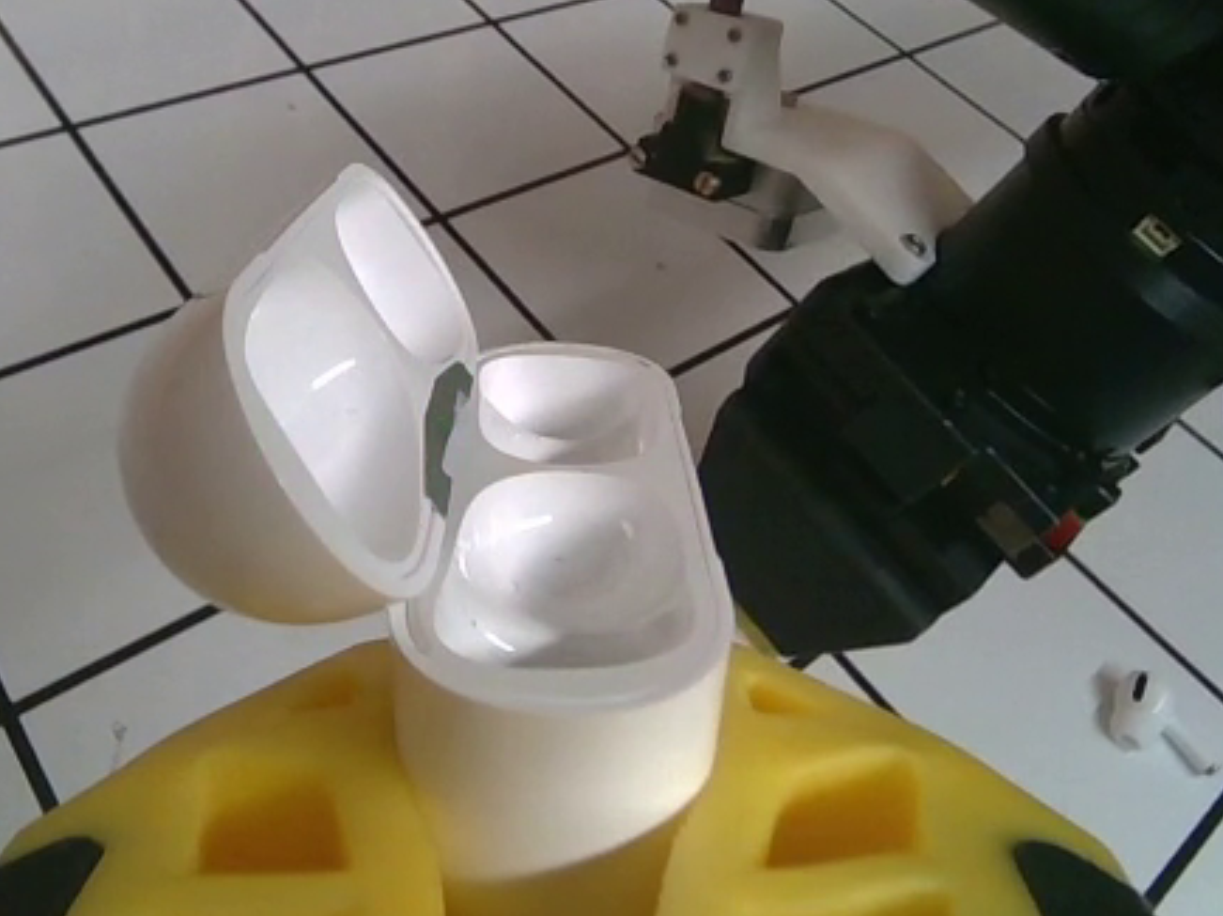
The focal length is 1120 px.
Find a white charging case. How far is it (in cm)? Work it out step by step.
Pixel: (331, 463)
Opposite edges: (239, 277), (704, 779)
Span in pixels = sqrt((704 - 239)^2 + (779 - 277)^2) = 684 px
Real span ≈ 4.2 cm
Depth = focal length * real span / span in pixels = 1120 * 4.2 / 684 = 6.9 cm
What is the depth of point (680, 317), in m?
0.41
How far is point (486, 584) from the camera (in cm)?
7.3
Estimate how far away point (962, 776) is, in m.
0.07
